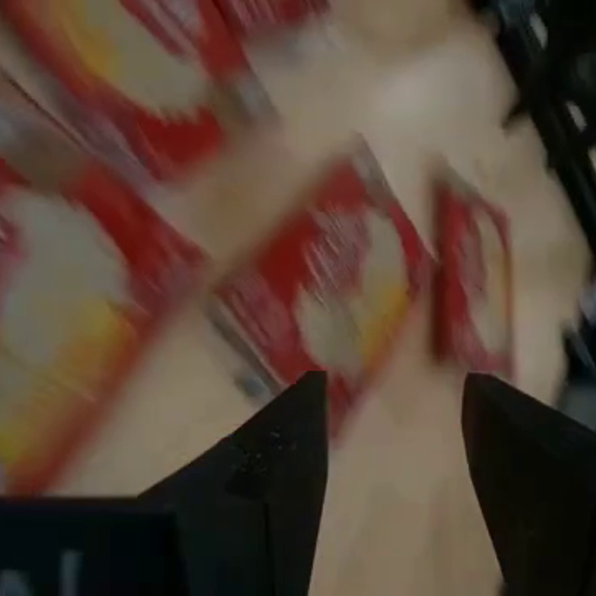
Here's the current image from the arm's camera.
the red popcorn bag at pixel column 9, row 272 offset from the gripper tips along pointing direction: 0.081 meters
the red popcorn bag at pixel column 9, row 272 left-right relation to gripper: left
